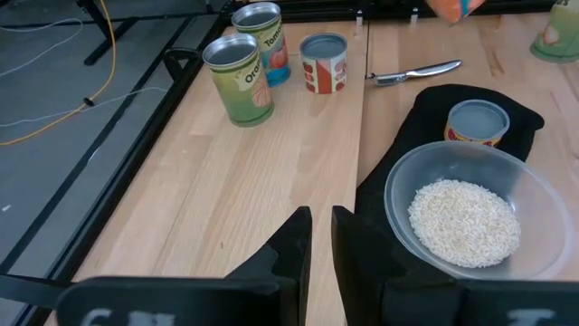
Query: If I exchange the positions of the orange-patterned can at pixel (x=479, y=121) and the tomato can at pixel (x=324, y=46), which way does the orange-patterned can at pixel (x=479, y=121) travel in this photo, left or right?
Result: left
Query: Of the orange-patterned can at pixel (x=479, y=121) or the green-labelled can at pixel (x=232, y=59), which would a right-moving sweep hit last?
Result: the orange-patterned can
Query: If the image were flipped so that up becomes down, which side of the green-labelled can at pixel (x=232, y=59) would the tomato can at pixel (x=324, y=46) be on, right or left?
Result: right
